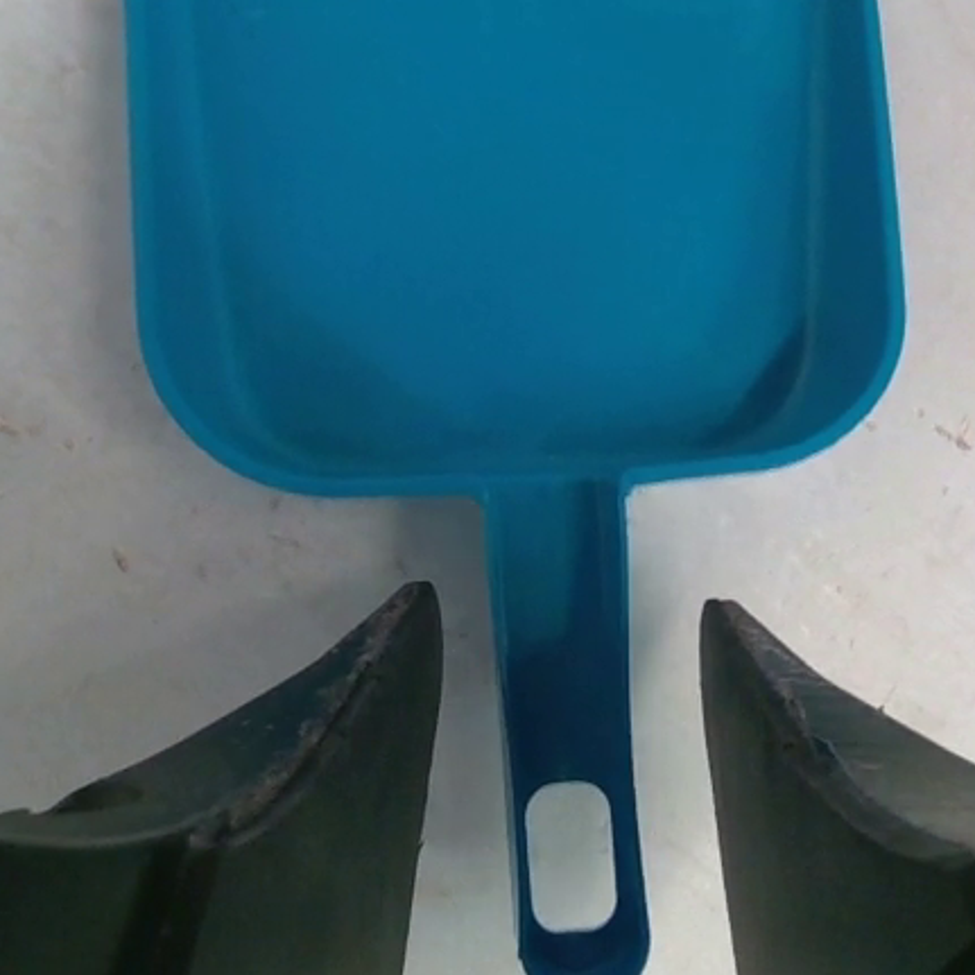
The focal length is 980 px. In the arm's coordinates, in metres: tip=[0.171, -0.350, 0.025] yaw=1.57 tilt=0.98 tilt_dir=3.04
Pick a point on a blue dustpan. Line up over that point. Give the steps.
Blue dustpan: at (519, 268)
Where the gripper would land: (559, 622)
Error right in the image ≈ -0.006 m
Error up in the image ≈ 0.059 m
Image right, in the arm's axes = (cos(yaw), sin(yaw)) = (cos(1.57), sin(1.57)) = (0.001, 1.000)
Image up, in the arm's axes = (-sin(yaw), cos(yaw)) = (-1.000, 0.001)
Move = error right · image right + error up · image up = -0.006 · (0.001, 1.000) + 0.059 · (-1.000, 0.001) = (-0.059, -0.006) m
New position = tip + move = (0.171, -0.350) + (-0.059, -0.006) = (0.112, -0.356) m
Length of the move = √((-0.059)² + (-0.006)²) = 0.059 m
Lined up already (within 0.02 m)? 0.059 ≥ 0.02, so no
